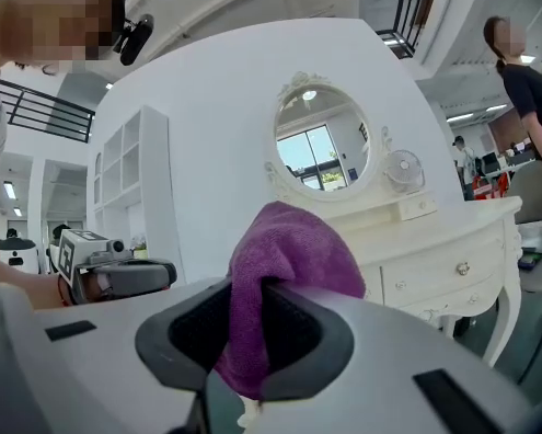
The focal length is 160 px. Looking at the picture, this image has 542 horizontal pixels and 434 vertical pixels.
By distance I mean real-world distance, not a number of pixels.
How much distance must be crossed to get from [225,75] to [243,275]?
134.0cm

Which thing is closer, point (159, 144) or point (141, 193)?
point (141, 193)

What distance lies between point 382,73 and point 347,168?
571 mm

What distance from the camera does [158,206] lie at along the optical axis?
92.1 centimetres

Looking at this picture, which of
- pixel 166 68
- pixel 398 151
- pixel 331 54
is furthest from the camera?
pixel 166 68

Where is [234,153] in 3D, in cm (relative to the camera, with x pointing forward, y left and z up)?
(89.1, 20.5, 36.3)

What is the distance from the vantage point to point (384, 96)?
0.62 metres

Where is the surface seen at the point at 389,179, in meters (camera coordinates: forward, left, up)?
(0.599, -0.483, 0.138)

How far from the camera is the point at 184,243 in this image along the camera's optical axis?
3.348 ft

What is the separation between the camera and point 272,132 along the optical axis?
2.608 feet

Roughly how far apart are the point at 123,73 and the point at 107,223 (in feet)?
14.45

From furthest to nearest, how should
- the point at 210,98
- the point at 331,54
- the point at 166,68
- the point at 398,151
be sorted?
the point at 166,68, the point at 210,98, the point at 331,54, the point at 398,151

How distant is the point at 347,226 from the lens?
2.298 ft

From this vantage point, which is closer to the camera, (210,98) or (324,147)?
(324,147)

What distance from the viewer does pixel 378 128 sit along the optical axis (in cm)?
65.0

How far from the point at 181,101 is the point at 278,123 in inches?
35.52

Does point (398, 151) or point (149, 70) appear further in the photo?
point (149, 70)

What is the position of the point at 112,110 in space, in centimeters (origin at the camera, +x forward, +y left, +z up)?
(143.5, 228.9, 150.9)

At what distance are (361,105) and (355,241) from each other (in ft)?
2.09

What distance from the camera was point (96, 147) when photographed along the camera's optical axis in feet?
5.05

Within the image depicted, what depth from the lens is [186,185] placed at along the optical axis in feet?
3.30

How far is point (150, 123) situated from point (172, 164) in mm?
368

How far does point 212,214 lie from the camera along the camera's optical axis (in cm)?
95.0
